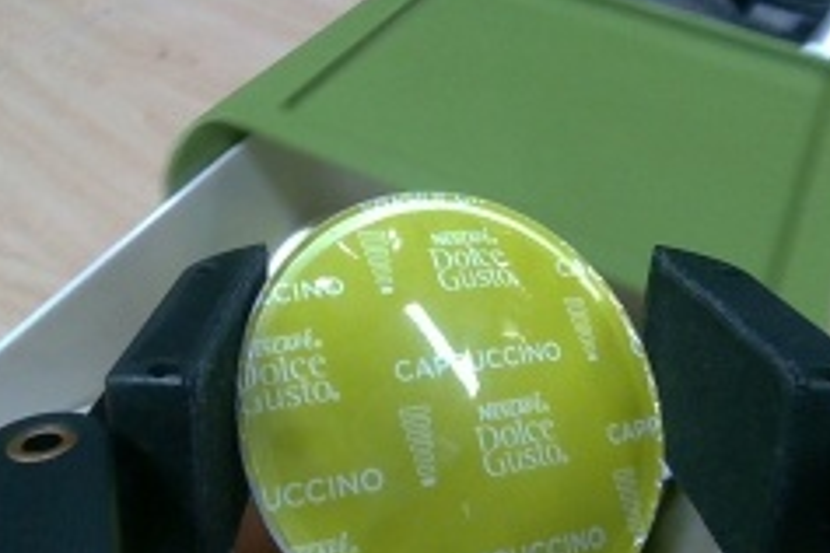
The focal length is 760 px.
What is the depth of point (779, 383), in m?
0.07
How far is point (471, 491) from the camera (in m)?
0.08
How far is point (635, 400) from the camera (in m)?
0.08
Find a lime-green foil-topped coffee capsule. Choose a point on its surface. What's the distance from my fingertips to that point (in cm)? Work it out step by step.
Where the fingertips would meet: at (440, 316), depth ~ 11.2 cm
Lime-green foil-topped coffee capsule: at (450, 414), depth ~ 7.8 cm
Ahead = object depth - fingertip depth = 7.8 - 11.2 = -3.4 cm
Right of the fingertips ~ -0.2 cm
Down from the fingertips ~ 0.8 cm
Distance = sqrt(ahead**2 + right**2 + down**2) = sqrt((-3.4)**2 + (-0.2)**2 + 0.8**2) = 3.5 cm
